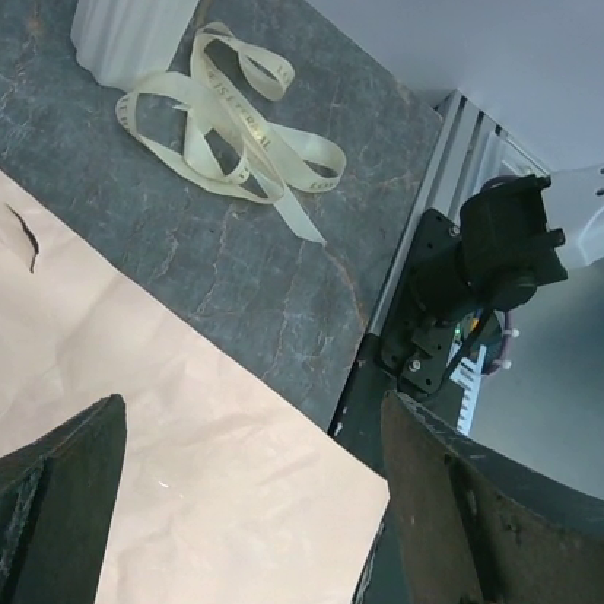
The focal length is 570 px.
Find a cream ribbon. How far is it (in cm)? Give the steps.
Location: (275, 153)
Endpoints: (154, 74), (340, 176)
Size in the image = √((340 - 154)² + (176 - 74)²) = 212 px
Physical size ≈ 19.2 cm
Depth = focal length · physical size / size in the image = 570 · 19.2 / 212 = 51.6 cm
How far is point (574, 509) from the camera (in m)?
0.077
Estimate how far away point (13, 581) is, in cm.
8.2
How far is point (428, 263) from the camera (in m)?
0.520
